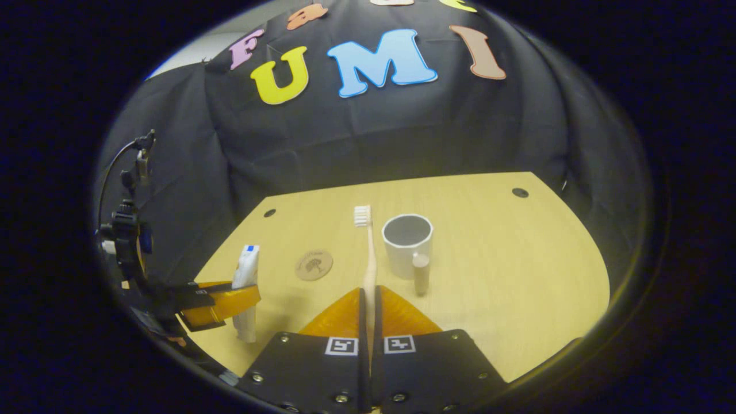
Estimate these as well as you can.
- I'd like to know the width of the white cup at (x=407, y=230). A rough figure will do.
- Around 6 centimetres.
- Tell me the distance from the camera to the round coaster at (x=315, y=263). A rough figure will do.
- Around 37 centimetres.
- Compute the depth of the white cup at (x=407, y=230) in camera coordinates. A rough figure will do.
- Around 32 centimetres.
